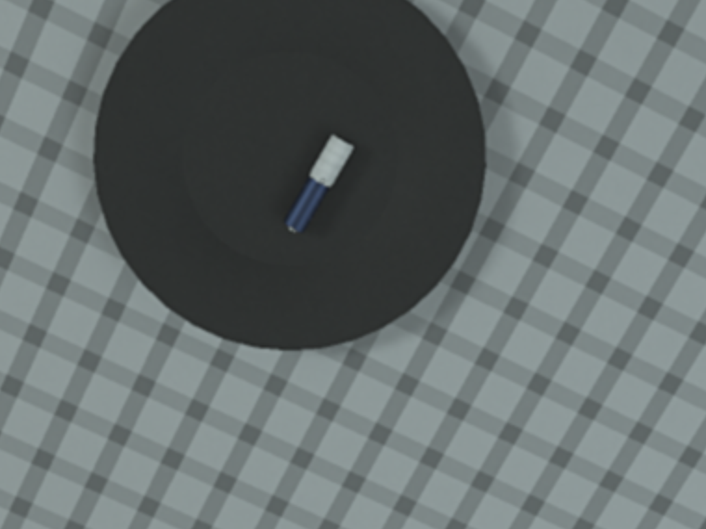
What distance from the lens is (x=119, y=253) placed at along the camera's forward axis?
34.4 centimetres

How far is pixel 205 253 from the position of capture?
0.339 m

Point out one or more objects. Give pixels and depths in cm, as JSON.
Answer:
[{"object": "plate", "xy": [253, 138], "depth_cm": 33.1}, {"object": "battery", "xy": [318, 184], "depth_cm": 32.7}]

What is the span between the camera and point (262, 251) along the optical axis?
344mm

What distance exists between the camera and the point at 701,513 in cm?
39.3

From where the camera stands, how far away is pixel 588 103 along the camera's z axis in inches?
13.39

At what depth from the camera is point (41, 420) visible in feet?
1.188

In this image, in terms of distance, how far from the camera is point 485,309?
361 mm

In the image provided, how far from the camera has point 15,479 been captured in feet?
1.210
